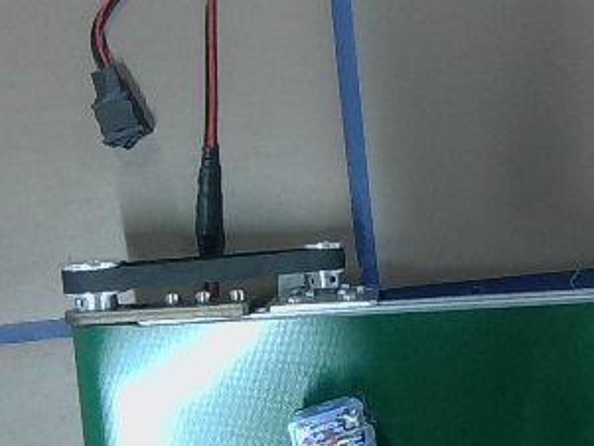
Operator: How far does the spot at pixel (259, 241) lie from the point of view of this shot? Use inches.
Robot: Close to 18.7 inches.
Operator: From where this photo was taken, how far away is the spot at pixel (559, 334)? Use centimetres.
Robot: Roughly 39.1 centimetres from the viewpoint.
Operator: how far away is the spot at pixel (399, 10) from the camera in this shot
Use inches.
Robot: The spot at pixel (399, 10) sits about 18.2 inches away.
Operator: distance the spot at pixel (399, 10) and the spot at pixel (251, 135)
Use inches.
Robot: Roughly 3.8 inches in a straight line.
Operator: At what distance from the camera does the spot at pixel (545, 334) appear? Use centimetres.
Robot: Estimated at 39.2 centimetres.
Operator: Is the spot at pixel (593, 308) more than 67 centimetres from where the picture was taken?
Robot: no
